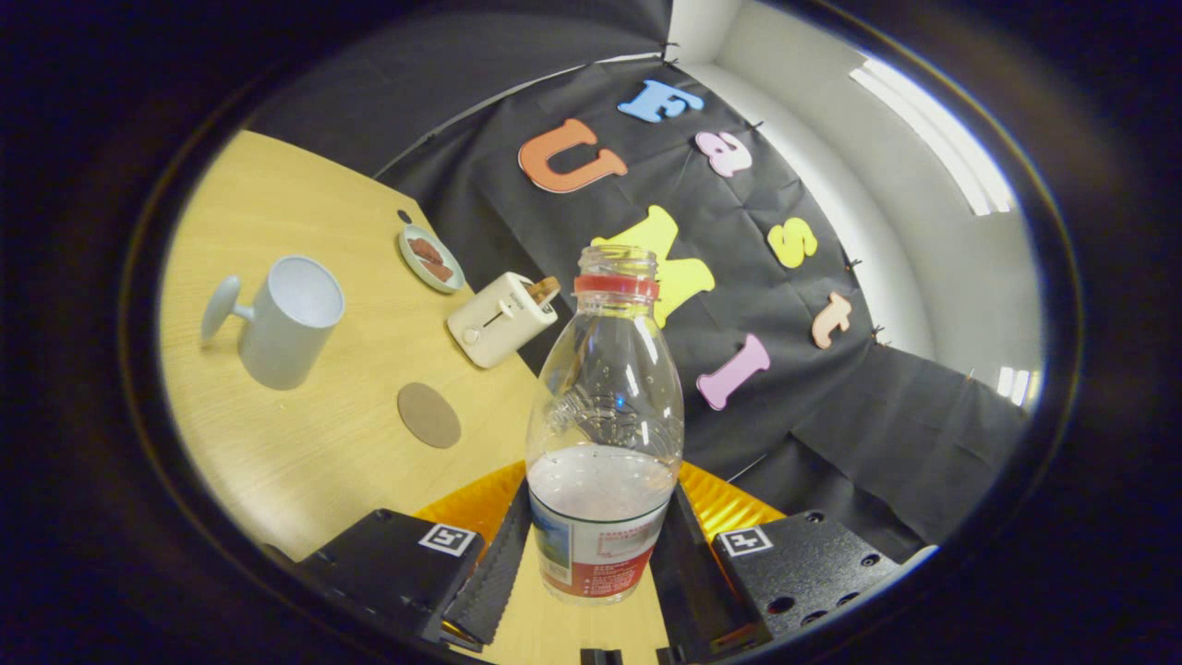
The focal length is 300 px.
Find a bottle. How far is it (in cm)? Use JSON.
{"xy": [605, 435], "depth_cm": 9.4}
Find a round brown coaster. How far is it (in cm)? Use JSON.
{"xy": [425, 409], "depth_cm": 33.8}
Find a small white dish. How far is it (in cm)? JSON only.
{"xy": [412, 232], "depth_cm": 59.2}
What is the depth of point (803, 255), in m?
0.940
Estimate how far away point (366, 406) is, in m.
0.249
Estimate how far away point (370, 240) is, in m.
0.436
